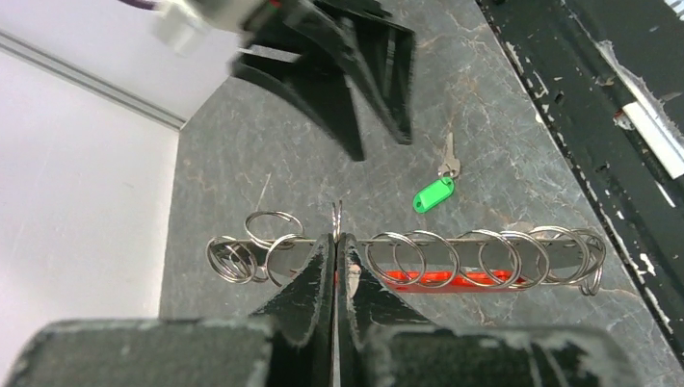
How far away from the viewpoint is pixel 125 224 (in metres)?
0.828

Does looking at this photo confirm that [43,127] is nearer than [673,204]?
No

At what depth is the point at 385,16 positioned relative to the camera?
0.289 metres

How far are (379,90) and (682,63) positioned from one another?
22.4cm

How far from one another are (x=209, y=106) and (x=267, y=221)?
1.442 feet

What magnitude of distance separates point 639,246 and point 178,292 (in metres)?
0.676

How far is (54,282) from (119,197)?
0.212m

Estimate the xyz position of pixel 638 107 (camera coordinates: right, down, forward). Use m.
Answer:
(0.225, -0.065, 0.312)

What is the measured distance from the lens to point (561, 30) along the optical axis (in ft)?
1.244

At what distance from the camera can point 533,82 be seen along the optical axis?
0.382 meters

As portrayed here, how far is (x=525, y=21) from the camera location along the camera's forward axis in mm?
410

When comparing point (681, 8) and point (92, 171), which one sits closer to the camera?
point (681, 8)

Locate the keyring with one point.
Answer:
(466, 256)

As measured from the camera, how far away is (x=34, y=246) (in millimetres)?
695

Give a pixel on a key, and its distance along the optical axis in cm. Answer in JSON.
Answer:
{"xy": [433, 193], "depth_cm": 41.4}

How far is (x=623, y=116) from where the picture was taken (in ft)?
1.042

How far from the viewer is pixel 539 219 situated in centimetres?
33.6

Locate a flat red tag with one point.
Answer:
(448, 276)

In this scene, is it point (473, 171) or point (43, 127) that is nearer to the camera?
point (473, 171)

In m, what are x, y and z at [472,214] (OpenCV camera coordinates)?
(0.120, 0.019, 0.381)
